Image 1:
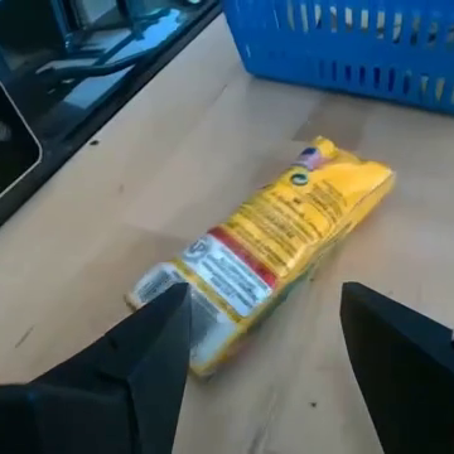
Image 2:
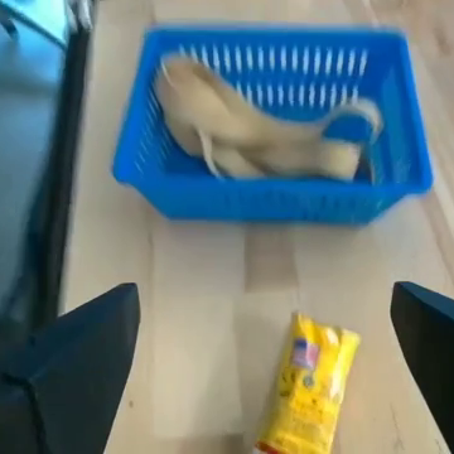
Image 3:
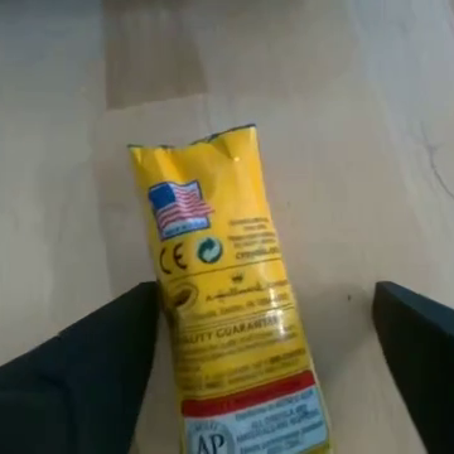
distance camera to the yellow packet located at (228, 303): 8.6 cm
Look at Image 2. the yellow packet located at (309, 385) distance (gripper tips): 9.2 cm
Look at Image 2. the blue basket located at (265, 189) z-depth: 19.4 cm
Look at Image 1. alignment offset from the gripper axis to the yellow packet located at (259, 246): left by 0.3 cm and up by 0.5 cm
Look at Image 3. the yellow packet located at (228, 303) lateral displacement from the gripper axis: left by 1.2 cm
